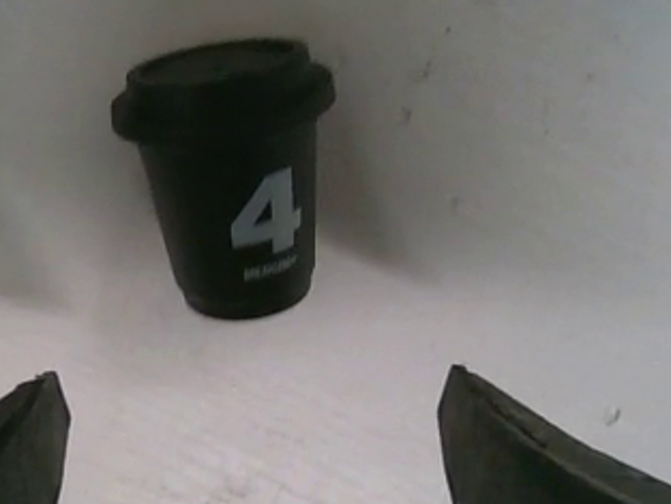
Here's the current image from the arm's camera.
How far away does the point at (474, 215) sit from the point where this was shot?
0.170 m or so.
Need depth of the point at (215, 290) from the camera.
Approximately 0.141 m.
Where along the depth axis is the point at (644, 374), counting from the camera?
Depth: 0.187 m.
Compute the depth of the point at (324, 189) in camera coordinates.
Close to 0.163 m.
